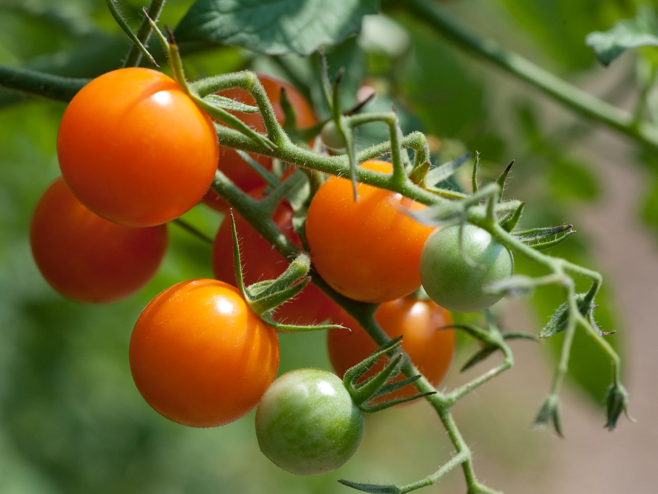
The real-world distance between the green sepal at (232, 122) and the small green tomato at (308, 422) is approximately 6 cm.
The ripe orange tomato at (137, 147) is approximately 3 cm in width.
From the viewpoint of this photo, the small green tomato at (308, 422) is 19 cm away.
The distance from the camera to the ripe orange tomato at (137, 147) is 19 cm.
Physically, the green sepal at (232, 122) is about 2 cm in length.
